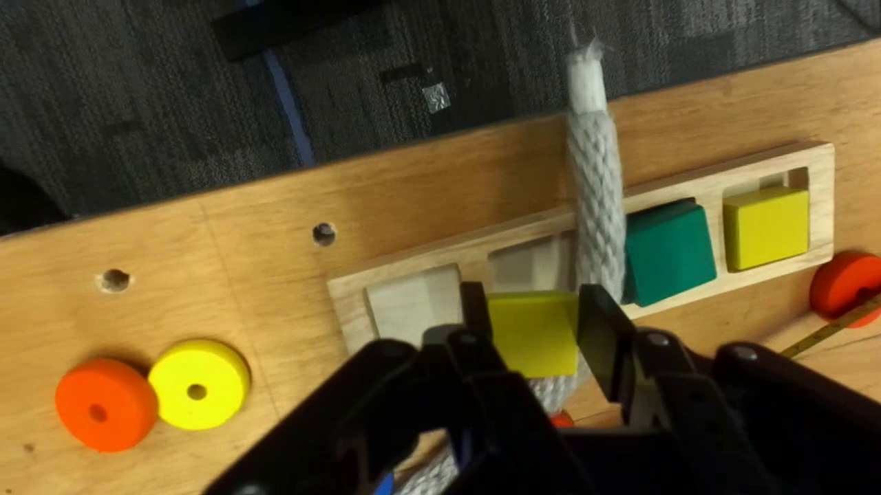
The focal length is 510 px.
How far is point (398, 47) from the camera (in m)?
1.004
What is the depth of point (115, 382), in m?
0.186
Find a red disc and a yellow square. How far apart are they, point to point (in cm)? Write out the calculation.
Red disc: pixel (105, 397), depth ≈ 18.7 cm
Yellow square: pixel (533, 317), depth ≈ 16.5 cm
Offset across the image ≈ 15.8 cm
Depth offset = 18.7 − 16.5 = 2.2 cm
Total distance = √(offset across the image² + depth offset²) = √(15.8² + 2.2²) = 16.0 cm
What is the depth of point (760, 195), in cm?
21.2
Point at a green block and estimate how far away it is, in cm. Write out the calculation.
Pixel: (671, 265)
Edges: (656, 207), (672, 295)
Apparent size = √((672 − 656)² + (295 − 207)²) = 89 px
Actual size ≈ 3.6 cm
Depth = focal length × actual size ÷ apparent size = 510 × 3.6 ÷ 89 = 20.6 cm
